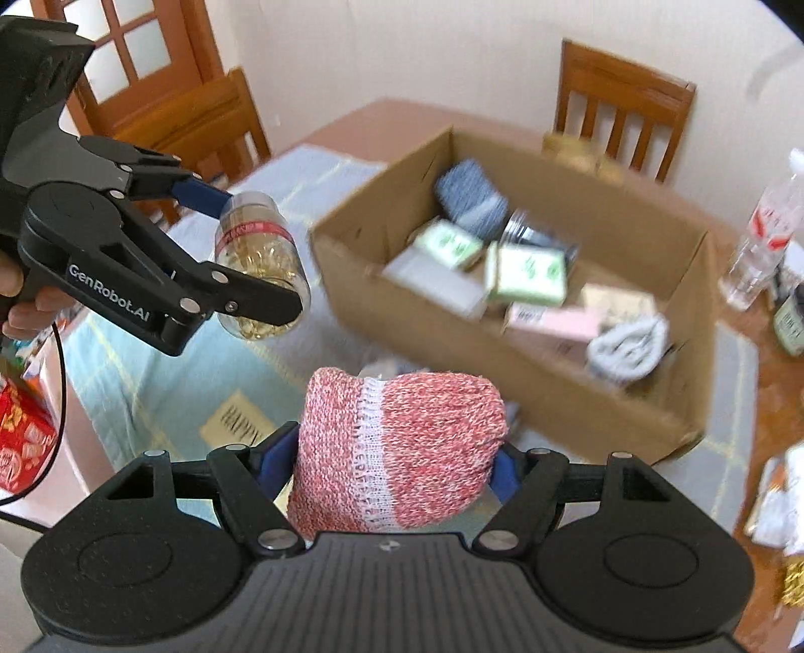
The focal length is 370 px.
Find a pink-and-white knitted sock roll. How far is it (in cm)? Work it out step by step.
Position in the image: (402, 442)
Edges: (297, 453), (492, 461)
Span in pixels = sqrt((492 - 297)^2 + (461 - 453)^2) = 195 px
Physical span ≈ 6.2 cm
Depth = focal length * physical span / span in pixels = 370 * 6.2 / 195 = 11.8 cm
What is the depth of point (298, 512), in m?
0.114
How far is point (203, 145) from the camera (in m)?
0.622
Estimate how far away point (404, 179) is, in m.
0.319
